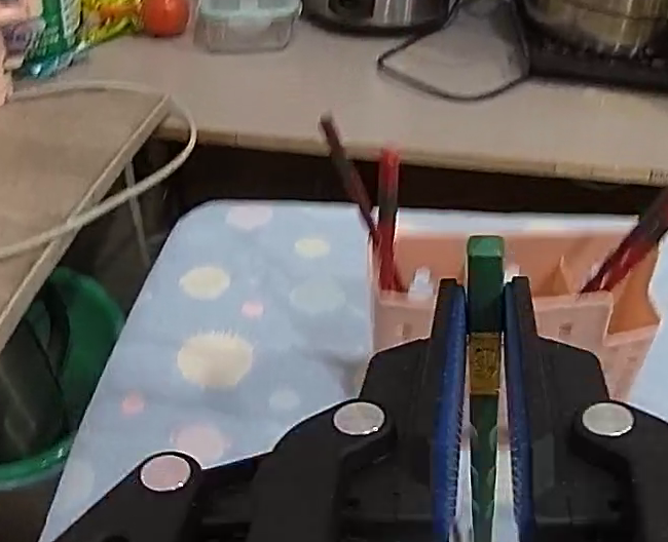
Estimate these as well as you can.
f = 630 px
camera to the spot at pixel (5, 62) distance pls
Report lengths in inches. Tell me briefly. Relative to the camera, the spot at pixel (5, 62) sits at a depth of 26.0 in.
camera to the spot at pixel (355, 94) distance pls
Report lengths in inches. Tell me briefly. Relative to the camera, the spot at pixel (355, 94) sits at a depth of 30.3 in.
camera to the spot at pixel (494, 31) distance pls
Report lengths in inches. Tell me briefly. Relative to the camera, the spot at pixel (494, 31) sits at a depth of 38.1 in.
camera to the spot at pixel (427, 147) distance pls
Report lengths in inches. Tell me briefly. Relative to the camera, the spot at pixel (427, 147) sits at a depth of 26.6 in.
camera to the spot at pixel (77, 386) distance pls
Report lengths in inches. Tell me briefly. Relative to the camera, the spot at pixel (77, 386) sits at a depth of 30.1 in.
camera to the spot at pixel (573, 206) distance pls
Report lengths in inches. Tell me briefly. Relative to the camera, the spot at pixel (573, 206) sits at a depth of 28.4 in.
